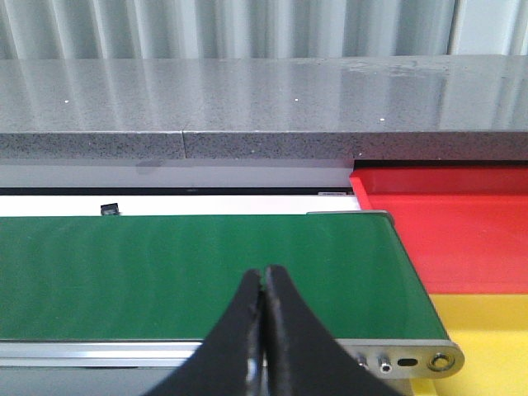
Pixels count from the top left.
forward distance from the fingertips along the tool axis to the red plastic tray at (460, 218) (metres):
0.350
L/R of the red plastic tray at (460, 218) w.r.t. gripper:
right
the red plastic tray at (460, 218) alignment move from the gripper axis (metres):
0.233 to the right, 0.134 down
